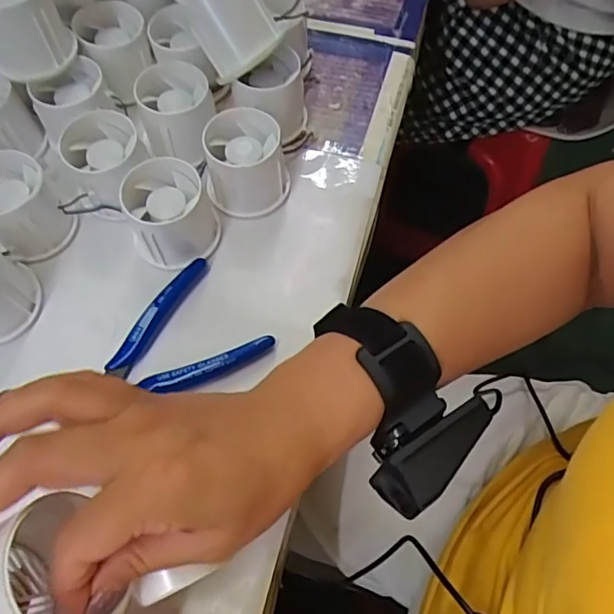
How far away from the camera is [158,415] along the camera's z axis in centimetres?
21.9

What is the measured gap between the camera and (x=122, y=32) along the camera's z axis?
1.328 ft

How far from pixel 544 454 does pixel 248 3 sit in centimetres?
35.7

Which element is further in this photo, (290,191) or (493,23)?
(493,23)

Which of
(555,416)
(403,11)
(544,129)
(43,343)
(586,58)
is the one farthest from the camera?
(544,129)

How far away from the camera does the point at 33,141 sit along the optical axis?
1.294ft

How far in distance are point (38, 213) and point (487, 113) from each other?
0.586 meters

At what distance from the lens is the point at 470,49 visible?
2.202ft

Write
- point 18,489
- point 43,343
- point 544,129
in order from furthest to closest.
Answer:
point 544,129 → point 43,343 → point 18,489

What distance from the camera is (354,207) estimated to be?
1.262 ft

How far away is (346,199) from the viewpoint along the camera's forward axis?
1.268ft

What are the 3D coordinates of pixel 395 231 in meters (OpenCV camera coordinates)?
(0.171, -0.146, 1.038)

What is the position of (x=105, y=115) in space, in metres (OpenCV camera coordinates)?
(-0.134, -0.127, 0.355)

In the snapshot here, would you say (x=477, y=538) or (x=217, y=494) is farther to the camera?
(x=477, y=538)

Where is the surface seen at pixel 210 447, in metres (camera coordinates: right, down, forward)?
(-0.038, 0.055, 0.209)

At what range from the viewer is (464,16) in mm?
653

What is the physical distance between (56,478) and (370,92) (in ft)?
1.162

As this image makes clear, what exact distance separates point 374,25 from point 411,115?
29.3cm

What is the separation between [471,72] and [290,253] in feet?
1.529

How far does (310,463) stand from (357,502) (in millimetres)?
229

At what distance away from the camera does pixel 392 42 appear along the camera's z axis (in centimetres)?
45.7

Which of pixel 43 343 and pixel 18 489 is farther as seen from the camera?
pixel 43 343

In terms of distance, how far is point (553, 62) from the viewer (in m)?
0.656
